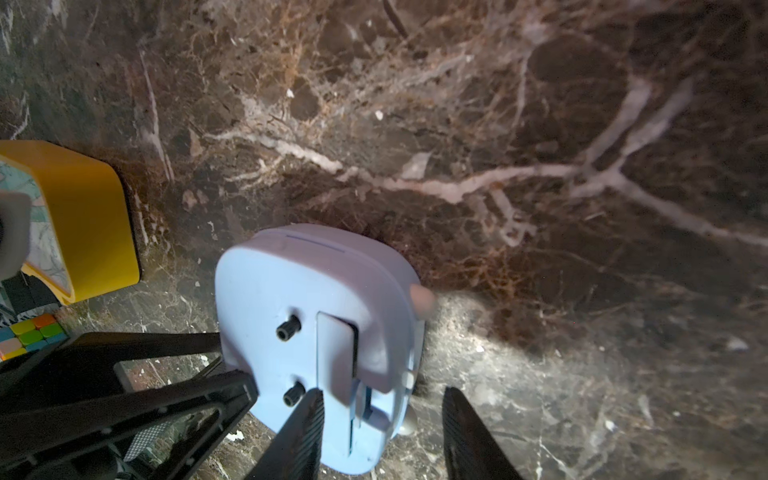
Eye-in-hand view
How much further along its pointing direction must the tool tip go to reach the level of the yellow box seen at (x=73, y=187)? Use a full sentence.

The yellow box seen at (x=73, y=187) lies ahead of the gripper tips, along the gripper axis, by 0.118 m.

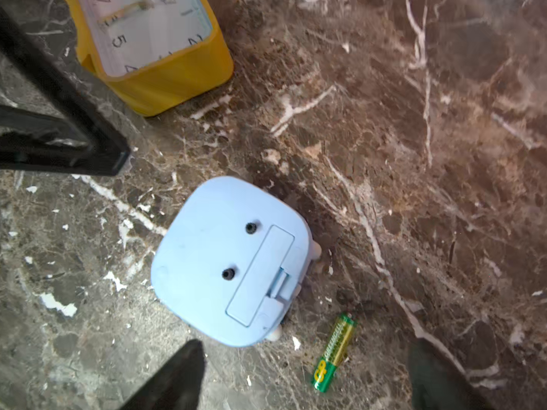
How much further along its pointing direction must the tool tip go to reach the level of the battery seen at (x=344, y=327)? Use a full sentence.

The battery seen at (x=344, y=327) lies ahead of the gripper tips, along the gripper axis, by 0.062 m.

